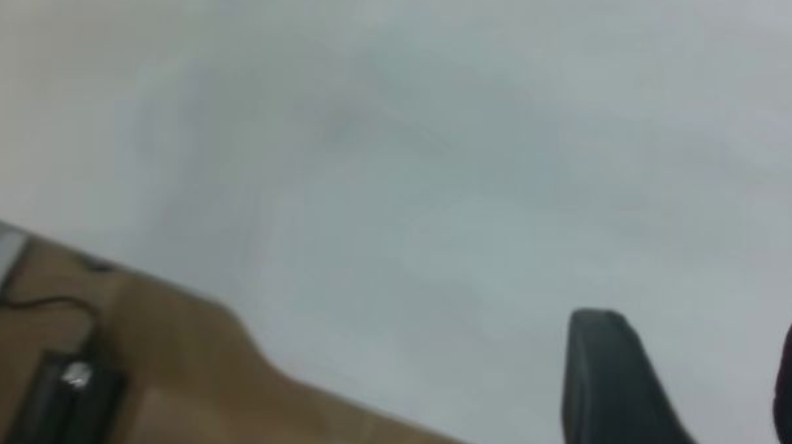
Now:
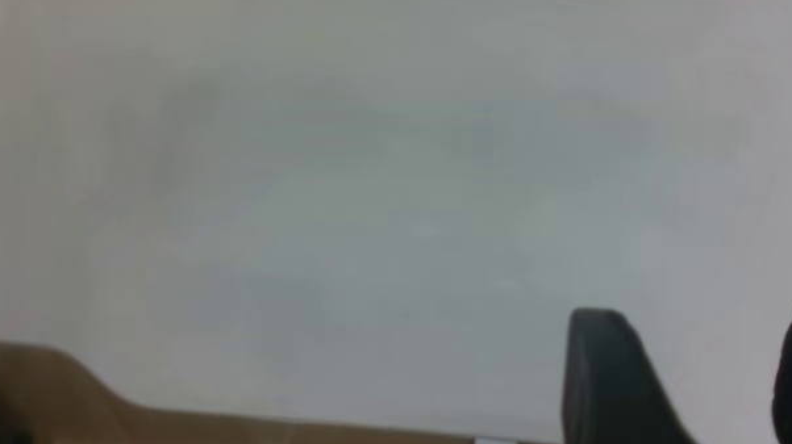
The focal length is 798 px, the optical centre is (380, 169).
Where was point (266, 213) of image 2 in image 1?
[436, 231]
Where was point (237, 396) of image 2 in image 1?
[377, 399]
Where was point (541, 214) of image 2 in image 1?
[715, 295]
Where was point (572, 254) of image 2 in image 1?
[741, 342]
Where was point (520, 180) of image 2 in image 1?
[698, 255]
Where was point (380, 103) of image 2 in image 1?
[568, 147]
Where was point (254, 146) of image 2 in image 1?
[436, 164]
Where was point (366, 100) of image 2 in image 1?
[554, 142]
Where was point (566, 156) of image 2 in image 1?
[752, 242]
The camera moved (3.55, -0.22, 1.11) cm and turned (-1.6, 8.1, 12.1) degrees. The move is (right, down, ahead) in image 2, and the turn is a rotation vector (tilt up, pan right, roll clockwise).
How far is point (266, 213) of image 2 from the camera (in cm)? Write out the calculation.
Match in image 1: (436, 231)
Lens distortion: small
Without the rotation = (436, 231) rotated by (1.6, -8.1, -12.1) degrees = (333, 207)
Shift in x = 333 - 266 = 67 px
Pixels from centre = 333 - 380 = -47 px
Depth = (focal length * move right - pixels from centre * move ahead) / shift = (798 * 3.55 - (-47) * 1.11) / 67 = (2832.9 - (-52.17)) / 67 = 2885.07 / 67 = 43.1 cm
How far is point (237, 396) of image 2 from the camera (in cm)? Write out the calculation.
Match in image 1: (377, 399)
Lens distortion: small
Without the rotation = (377, 399) rotated by (1.6, -8.1, -12.1) degrees = (311, 384)
Shift in x = 311 - 237 = 74 px
Pixels from centre = 311 - 380 = -69 px
Depth = (focal length * move right - pixels from centre * move ahead) / shift = (798 * 3.55 - (-69) * 1.11) / 74 = (2832.9 - (-76.59)) / 74 = 2909.49 / 74 = 39.3 cm
